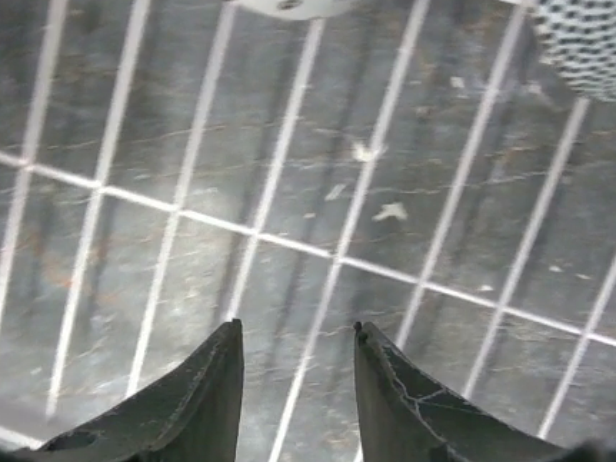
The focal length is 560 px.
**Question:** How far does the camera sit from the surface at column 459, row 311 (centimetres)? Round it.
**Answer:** 21cm.

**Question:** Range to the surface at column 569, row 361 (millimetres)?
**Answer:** 212mm.

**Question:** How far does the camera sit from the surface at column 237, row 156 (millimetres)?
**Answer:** 217mm.

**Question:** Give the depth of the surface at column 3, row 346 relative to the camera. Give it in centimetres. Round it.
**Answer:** 24cm.

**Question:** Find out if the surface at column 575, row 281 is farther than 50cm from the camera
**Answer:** No.

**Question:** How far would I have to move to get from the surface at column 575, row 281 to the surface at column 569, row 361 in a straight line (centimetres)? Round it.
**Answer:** 3cm.

